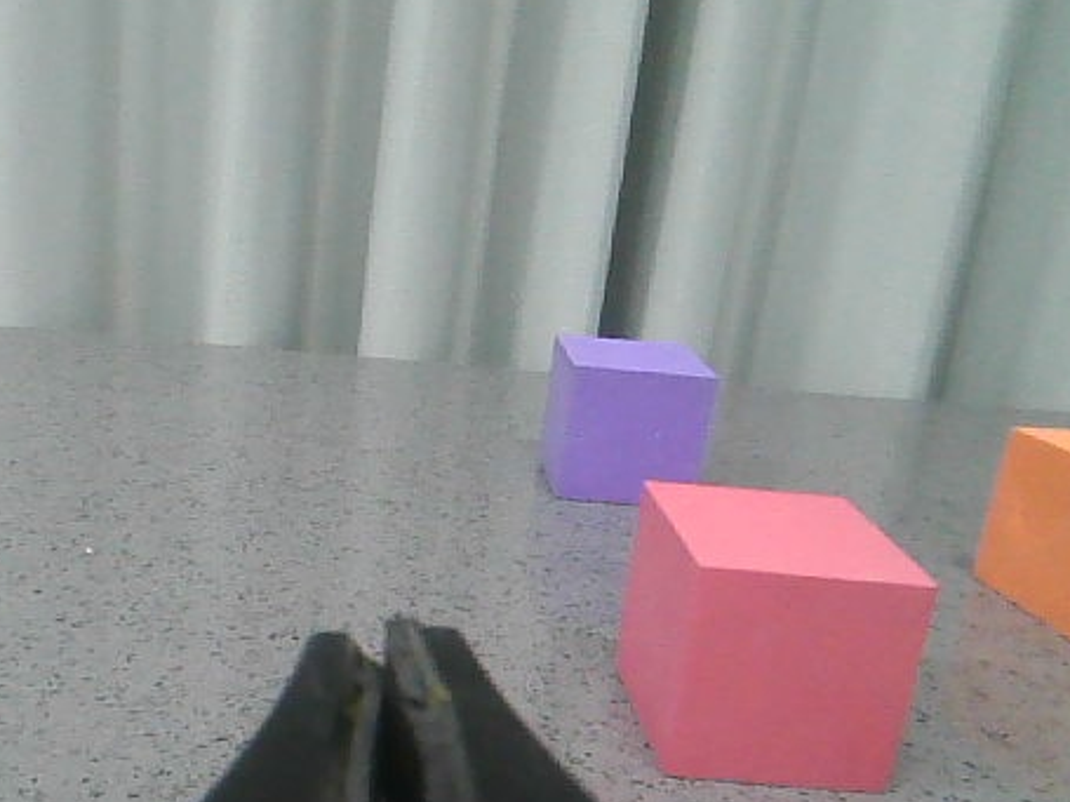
Question: Is the pinkish-red cube near (777, 615) narrow enough to fit between gripper fingers that open to 0.047 metres?
Answer: Nope.

Question: How must the pinkish-red cube near (777, 615) translate in the camera frame (left/right, up/down, forward/back) to arrive where the orange cube near (1052, 553) is? I need it in m.
Answer: 0.143 metres to the right / 0.003 metres up / 0.130 metres forward.

